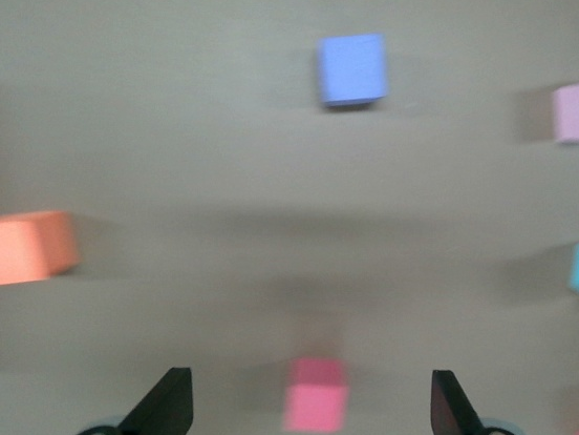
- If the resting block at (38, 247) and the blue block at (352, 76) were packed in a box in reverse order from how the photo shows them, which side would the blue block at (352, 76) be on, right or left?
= left
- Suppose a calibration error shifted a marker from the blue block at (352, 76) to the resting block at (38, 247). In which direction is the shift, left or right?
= left
